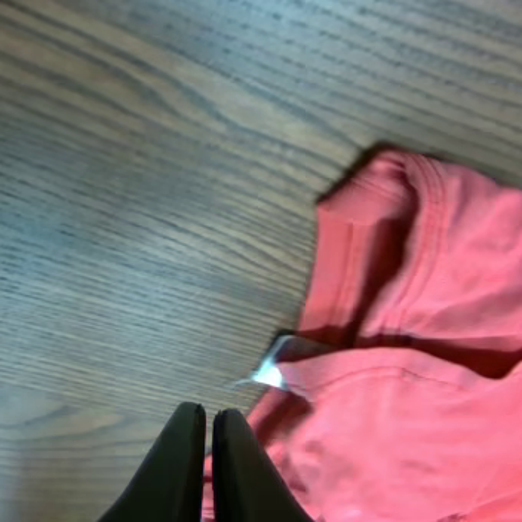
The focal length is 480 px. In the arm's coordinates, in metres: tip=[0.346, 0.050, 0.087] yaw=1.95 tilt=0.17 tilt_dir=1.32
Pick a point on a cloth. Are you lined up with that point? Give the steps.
Cloth: at (488, 410)
Going straight down, the gripper lands at: (174, 210)
Gap right in the image: about 0.170 m
Gap up in the image: about -0.133 m
Image right, in the arm's axes = (cos(yaw), sin(yaw)) = (cos(1.95), sin(1.95)) = (-0.370, 0.929)
Image up, in the arm's axes = (-sin(yaw), cos(yaw)) = (-0.929, -0.370)
Move = gap right * image right + gap up * image up = 0.170 * (-0.370, 0.929) + (-0.133) * (-0.929, -0.370) = (0.061, 0.207) m
Goal = tip + move = (0.346, 0.050) + (0.061, 0.207) = (0.407, 0.257) m
Distance to move = sqrt(0.061^2 + 0.207^2) = 0.216 m
Lined up (within 0.02 m)? 0.216 >= 0.02, so no
